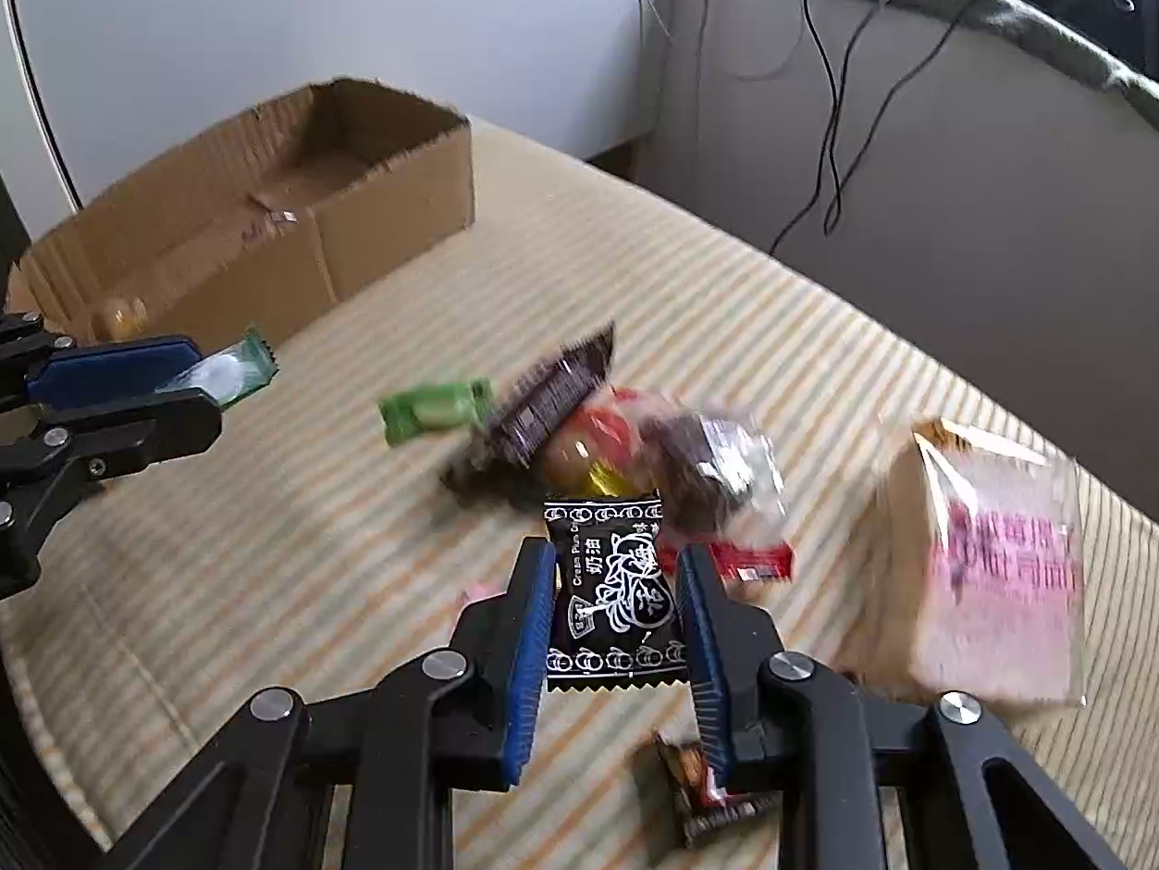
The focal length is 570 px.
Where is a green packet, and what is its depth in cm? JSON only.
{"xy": [432, 407], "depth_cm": 22.5}
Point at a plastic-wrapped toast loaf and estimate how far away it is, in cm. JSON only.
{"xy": [982, 582], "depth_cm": 15.6}
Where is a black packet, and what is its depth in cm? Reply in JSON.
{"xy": [617, 628], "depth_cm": 11.0}
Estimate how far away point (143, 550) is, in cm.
17.2
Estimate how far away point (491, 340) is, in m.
0.25
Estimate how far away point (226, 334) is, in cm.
20.5
